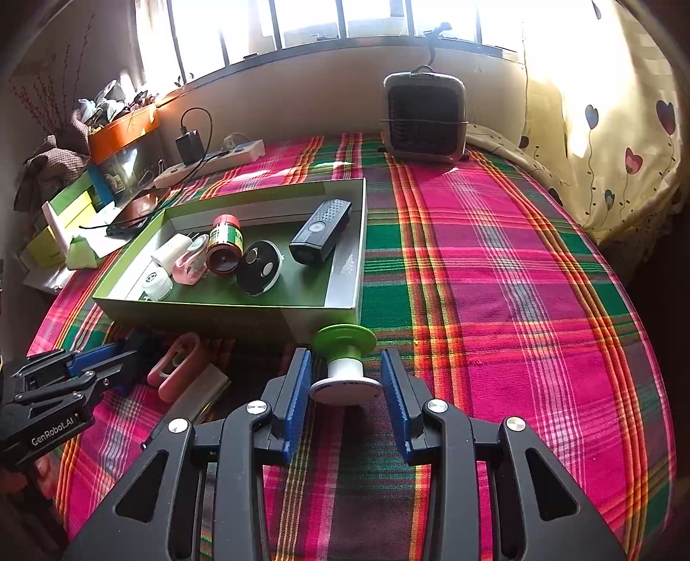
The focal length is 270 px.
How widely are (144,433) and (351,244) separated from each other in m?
0.212

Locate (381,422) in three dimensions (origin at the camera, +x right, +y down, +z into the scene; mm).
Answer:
(19, 66, 120)

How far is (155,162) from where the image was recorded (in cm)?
53.6

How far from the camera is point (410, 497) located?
0.299 feet

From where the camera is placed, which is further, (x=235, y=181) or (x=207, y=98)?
(x=207, y=98)

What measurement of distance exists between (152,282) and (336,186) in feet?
0.606

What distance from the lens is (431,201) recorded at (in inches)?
9.99

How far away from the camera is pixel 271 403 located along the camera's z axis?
0.080m

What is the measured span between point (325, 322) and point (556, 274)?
191 mm

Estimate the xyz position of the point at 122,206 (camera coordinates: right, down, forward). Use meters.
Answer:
(-0.542, -0.203, 0.458)

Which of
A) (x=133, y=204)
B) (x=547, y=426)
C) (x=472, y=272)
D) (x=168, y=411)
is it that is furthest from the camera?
(x=133, y=204)

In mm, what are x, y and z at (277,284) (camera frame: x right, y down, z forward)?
(-49, -4, 193)

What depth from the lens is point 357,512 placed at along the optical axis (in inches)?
3.51

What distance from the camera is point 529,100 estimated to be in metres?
0.314

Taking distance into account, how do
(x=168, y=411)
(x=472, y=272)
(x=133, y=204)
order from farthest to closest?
(x=133, y=204) > (x=472, y=272) > (x=168, y=411)

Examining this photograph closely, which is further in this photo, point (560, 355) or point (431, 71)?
point (431, 71)

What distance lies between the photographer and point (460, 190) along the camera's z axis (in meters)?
0.270

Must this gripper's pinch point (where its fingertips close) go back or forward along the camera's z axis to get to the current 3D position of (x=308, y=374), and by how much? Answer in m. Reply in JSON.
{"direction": "back", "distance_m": 0.022}

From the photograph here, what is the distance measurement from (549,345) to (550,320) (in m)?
0.022

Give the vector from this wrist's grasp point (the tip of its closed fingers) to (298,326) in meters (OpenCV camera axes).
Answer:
(-0.025, -0.017, 0.012)

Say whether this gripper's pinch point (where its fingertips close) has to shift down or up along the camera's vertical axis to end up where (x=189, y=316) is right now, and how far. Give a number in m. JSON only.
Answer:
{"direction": "up", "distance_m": 0.019}

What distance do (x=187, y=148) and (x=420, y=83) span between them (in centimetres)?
44.4

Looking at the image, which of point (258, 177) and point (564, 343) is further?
point (258, 177)

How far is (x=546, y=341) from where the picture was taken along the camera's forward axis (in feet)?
0.433

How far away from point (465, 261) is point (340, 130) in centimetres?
45.2

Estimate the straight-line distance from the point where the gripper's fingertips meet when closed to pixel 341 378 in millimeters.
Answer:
22

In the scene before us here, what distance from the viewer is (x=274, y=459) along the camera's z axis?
6.5 cm
